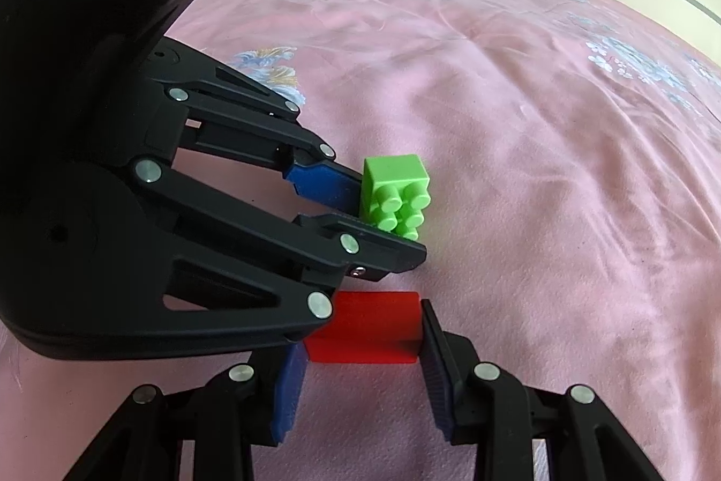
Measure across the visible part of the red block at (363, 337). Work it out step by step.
Real span ≈ 2.5 cm
Opposite edges: (363, 291), (363, 363)
Span in pixels = 363 − 291 = 72 px
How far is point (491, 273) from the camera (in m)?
0.124
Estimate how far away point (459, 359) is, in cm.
8.4
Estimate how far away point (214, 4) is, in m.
0.481
